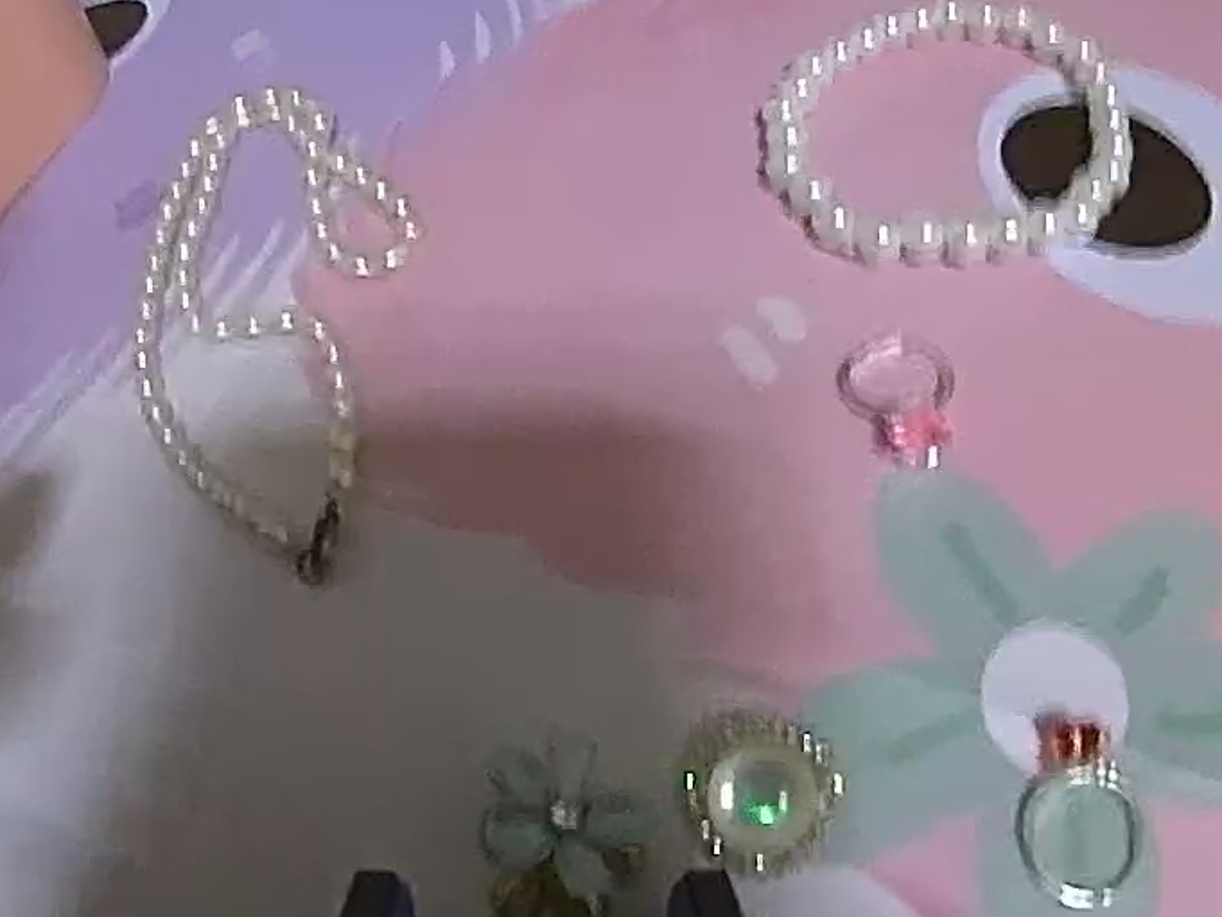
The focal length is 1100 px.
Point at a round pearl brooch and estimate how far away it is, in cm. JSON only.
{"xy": [756, 792], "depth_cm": 13.6}
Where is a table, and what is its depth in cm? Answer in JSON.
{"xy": [460, 637], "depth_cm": 15.2}
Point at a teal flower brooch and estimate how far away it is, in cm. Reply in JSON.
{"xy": [562, 826], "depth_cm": 13.8}
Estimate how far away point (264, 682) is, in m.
0.154
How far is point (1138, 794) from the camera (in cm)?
12.6
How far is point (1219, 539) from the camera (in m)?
0.138
